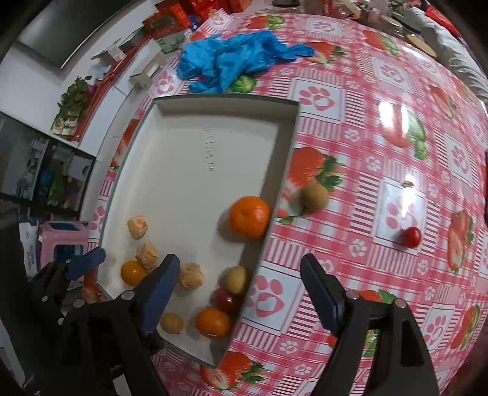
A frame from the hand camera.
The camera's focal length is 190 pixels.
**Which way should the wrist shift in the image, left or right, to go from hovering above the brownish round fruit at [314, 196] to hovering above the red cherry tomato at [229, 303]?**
left

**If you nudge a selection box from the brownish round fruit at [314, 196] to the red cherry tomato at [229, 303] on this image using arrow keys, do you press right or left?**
left

